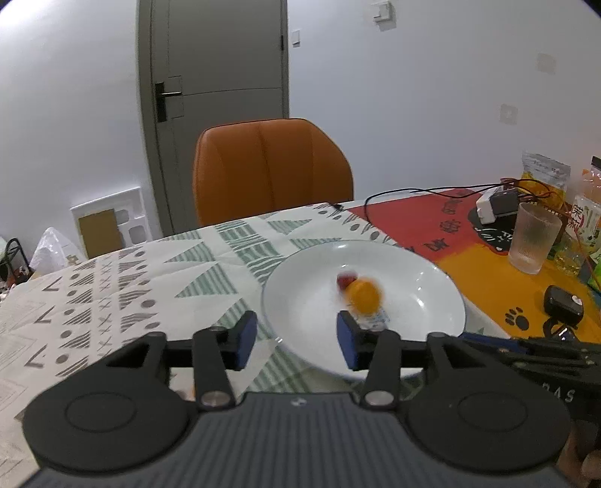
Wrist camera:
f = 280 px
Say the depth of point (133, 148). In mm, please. Roughly 1284 mm from the viewpoint.
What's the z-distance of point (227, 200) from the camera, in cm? About 66.3 cm.
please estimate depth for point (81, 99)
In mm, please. Close to 991 mm.
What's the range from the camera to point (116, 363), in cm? The depth is 6.9 cm.
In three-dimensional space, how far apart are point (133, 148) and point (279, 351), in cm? roughly 152.5 cm
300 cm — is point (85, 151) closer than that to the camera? yes
